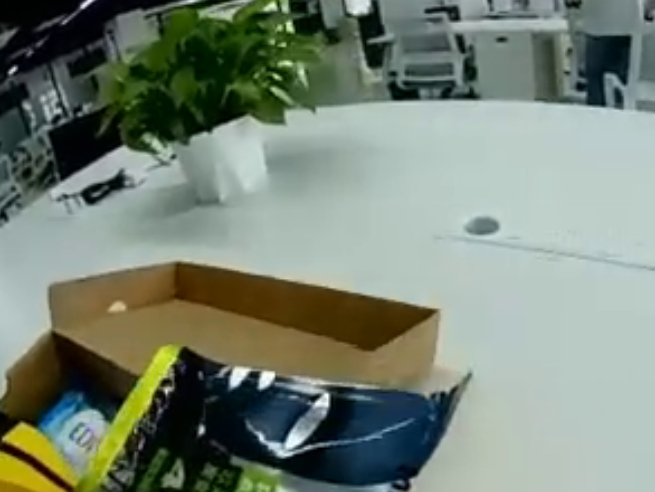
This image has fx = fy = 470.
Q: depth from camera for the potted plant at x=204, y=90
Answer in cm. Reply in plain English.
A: Seen from the camera, the potted plant at x=204, y=90 lies at a depth of 66.0 centimetres.
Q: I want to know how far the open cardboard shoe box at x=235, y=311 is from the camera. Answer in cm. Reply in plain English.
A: The open cardboard shoe box at x=235, y=311 appears at a camera distance of 43.5 centimetres.
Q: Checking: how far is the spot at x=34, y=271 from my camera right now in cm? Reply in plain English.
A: Measured from the camera, the spot at x=34, y=271 is 82.6 centimetres away.
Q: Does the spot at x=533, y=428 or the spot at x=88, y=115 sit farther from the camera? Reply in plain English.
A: Between the spot at x=88, y=115 and the spot at x=533, y=428, the one that lies farther from the camera is the spot at x=88, y=115.
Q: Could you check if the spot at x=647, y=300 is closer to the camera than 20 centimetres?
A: No.
